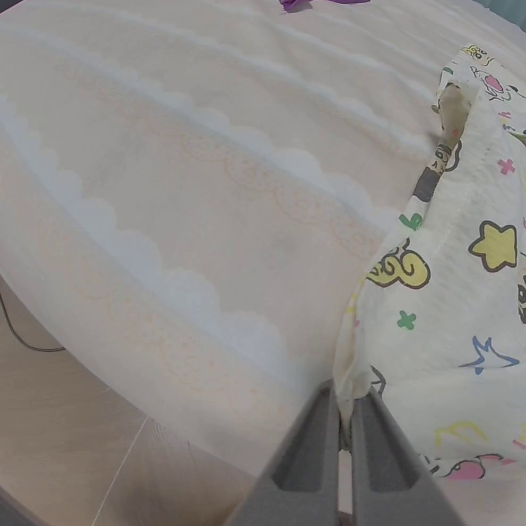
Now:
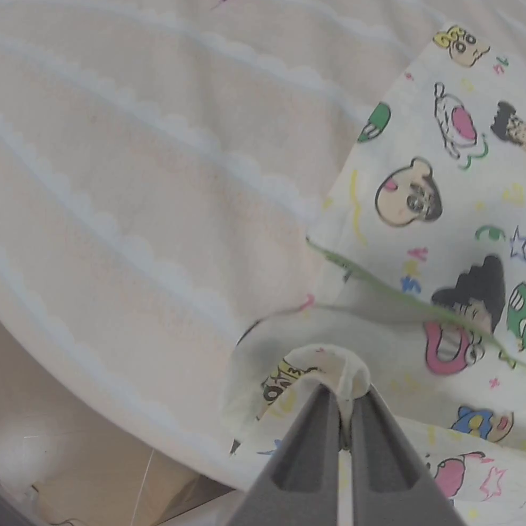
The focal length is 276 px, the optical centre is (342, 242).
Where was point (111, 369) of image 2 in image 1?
[126, 234]
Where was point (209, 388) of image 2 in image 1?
[280, 258]
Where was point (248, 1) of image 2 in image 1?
[310, 18]
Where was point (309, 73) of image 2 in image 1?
[367, 59]
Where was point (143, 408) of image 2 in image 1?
[155, 296]
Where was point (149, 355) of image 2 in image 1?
[198, 214]
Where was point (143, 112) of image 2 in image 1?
[228, 50]
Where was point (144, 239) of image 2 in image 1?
[222, 115]
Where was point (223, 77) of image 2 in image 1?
[300, 47]
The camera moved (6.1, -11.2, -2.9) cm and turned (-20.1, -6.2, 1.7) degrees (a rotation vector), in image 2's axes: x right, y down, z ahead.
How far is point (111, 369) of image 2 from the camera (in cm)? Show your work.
Match in image 1: (126, 234)
Lens distortion: too large to triangulate
Depth by eye ≈ 12.7 cm
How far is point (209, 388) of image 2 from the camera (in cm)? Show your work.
Match in image 1: (280, 258)
Lens distortion: too large to triangulate
Depth by eye ≈ 13.3 cm
